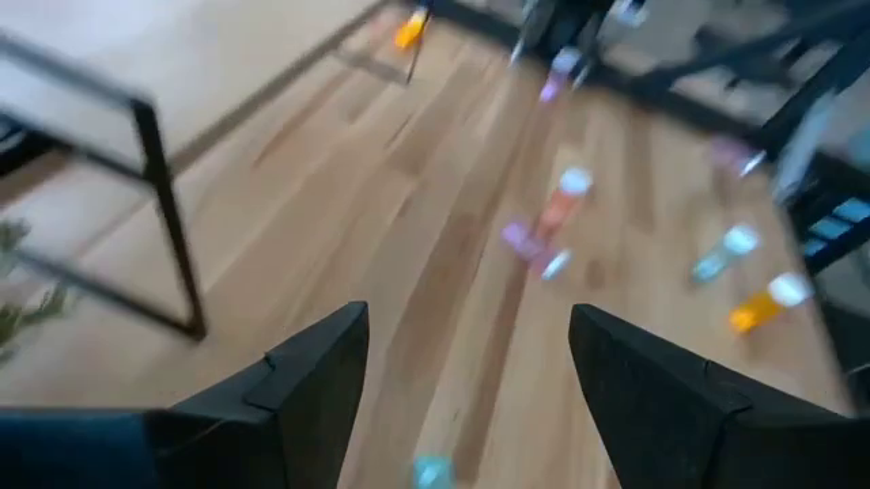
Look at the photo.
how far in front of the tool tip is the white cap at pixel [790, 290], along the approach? about 10.2 inches
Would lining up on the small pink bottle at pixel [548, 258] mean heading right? yes
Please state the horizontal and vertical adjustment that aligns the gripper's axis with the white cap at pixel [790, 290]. right by 12.1 inches, down by 4.5 inches
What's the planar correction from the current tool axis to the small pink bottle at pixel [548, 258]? right by 3.8 inches, down by 3.9 inches
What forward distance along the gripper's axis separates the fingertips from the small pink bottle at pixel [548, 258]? about 11.9 inches
